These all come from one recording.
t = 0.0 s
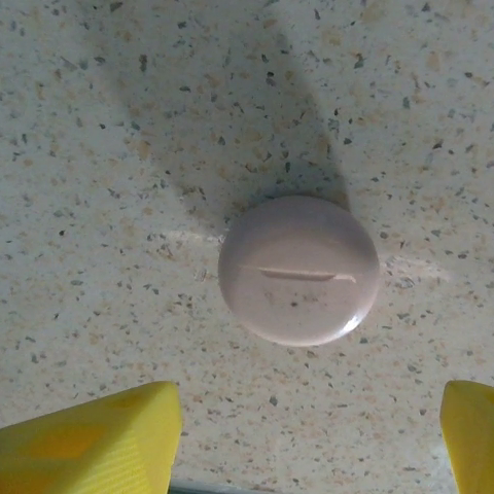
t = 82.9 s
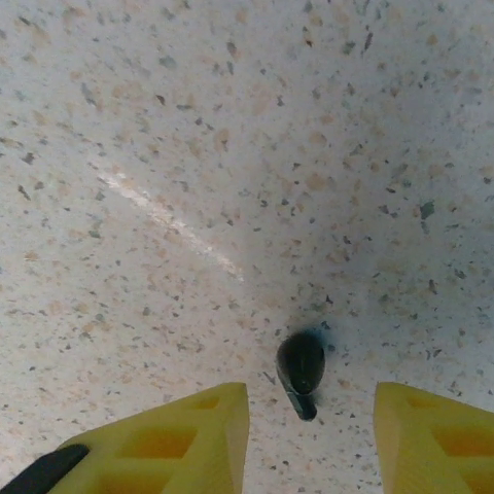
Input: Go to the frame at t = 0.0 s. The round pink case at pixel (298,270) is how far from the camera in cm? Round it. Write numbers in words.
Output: twelve centimetres
